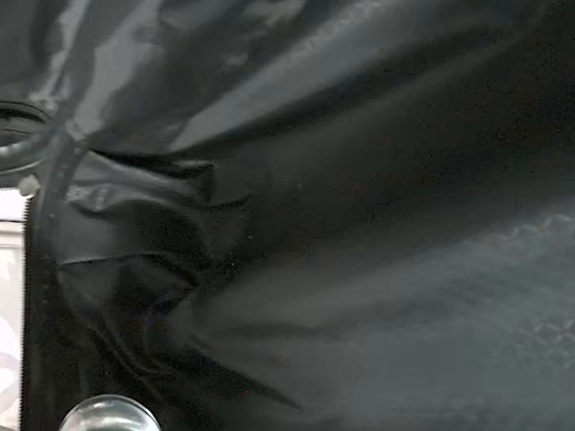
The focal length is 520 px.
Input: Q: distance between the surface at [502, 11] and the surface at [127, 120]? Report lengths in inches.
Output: 5.4
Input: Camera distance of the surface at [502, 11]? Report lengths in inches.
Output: 7.9
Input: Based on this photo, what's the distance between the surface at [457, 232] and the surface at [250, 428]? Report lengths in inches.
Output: 5.3
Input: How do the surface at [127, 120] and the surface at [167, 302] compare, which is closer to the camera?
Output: surface at [127, 120]
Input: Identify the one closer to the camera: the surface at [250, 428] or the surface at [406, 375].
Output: surface at [406, 375]
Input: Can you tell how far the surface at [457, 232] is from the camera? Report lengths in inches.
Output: 7.2
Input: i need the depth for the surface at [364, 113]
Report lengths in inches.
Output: 9.3
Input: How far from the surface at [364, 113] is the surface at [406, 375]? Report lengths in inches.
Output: 3.8
